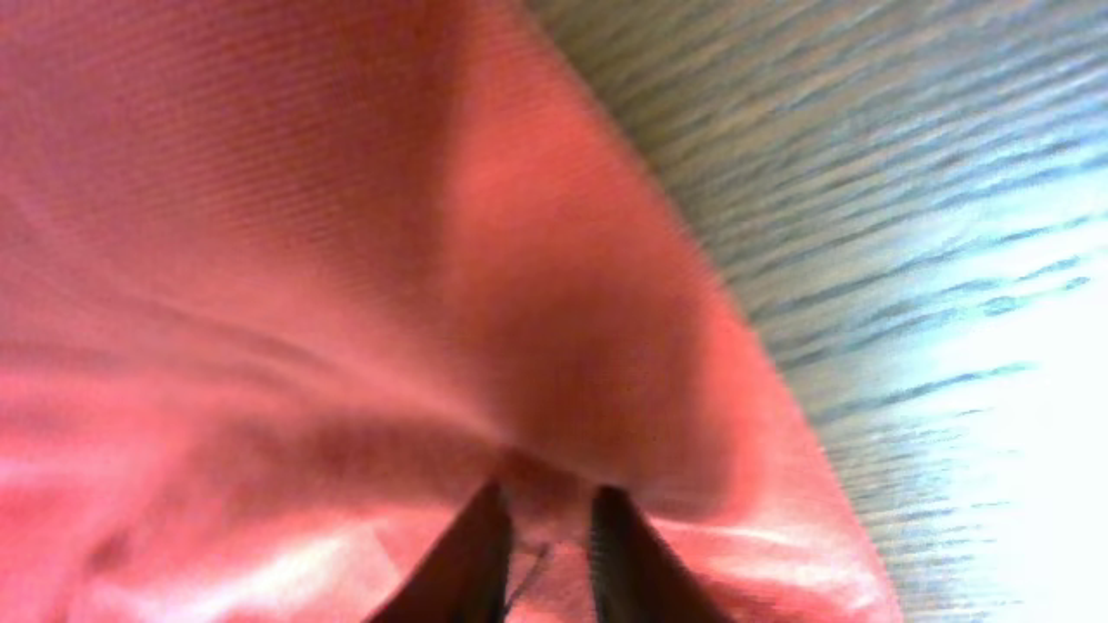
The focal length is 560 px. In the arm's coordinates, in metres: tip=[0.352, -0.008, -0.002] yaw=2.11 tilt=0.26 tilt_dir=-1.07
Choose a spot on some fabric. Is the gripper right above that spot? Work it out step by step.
Fabric: at (364, 300)
Where the gripper would land: (551, 505)
Offset right in the image ≈ -0.030 m
Offset up in the image ≈ 0.035 m
Image right, in the arm's axes = (cos(yaw), sin(yaw)) = (cos(2.11), sin(2.11)) = (-0.513, 0.858)
Image up, in the arm's axes = (-sin(yaw), cos(yaw)) = (-0.858, -0.513)
Move = offset right × image right + offset up × image up = -0.030 × (-0.513, 0.858) + 0.035 × (-0.858, -0.513) = (-0.015, -0.044) m
Goal = tip + move = (0.352, -0.008) + (-0.015, -0.044) = (0.337, -0.052) m
Distance to move = √((-0.015)² + (-0.044)²) = 0.046 m
Lined up (within 0.02 m)? 0.046 ≥ 0.02, so no
